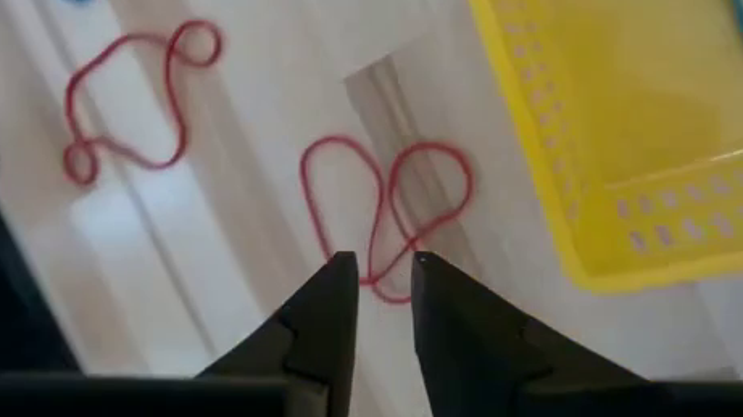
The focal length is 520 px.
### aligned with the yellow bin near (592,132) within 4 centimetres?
No

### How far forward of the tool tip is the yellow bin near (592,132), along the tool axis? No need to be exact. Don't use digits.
Eight centimetres

